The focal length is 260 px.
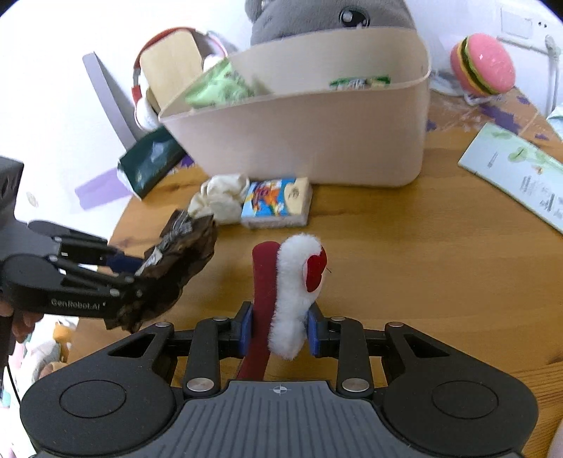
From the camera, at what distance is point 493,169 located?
0.675 feet

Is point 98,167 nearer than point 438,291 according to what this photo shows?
No

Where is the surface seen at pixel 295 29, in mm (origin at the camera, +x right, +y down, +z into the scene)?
(16, -308, 274)

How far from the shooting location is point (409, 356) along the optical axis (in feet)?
0.220

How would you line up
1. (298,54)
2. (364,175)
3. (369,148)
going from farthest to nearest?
(298,54) → (364,175) → (369,148)

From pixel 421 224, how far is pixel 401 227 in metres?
0.020

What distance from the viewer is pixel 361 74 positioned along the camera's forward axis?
291 millimetres

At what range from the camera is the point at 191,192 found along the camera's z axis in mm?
347

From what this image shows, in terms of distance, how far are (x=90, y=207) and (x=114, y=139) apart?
0.353 meters

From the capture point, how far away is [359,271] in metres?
0.209

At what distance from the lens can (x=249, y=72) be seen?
344 mm

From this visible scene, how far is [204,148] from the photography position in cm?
25.9

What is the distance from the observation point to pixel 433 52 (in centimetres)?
29.8

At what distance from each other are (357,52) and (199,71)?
27.5 centimetres

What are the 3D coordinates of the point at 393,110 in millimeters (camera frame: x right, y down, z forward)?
(78, -98, 156)

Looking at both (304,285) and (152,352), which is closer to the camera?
(152,352)

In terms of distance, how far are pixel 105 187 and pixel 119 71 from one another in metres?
0.332

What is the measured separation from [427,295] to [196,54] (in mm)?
487

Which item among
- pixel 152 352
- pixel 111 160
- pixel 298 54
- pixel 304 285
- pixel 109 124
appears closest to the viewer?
pixel 152 352

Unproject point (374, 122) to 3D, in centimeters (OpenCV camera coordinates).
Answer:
(6.8, -9.3, 17.1)

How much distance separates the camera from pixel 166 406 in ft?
0.152

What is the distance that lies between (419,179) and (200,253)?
0.220m

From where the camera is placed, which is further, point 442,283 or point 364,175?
point 364,175
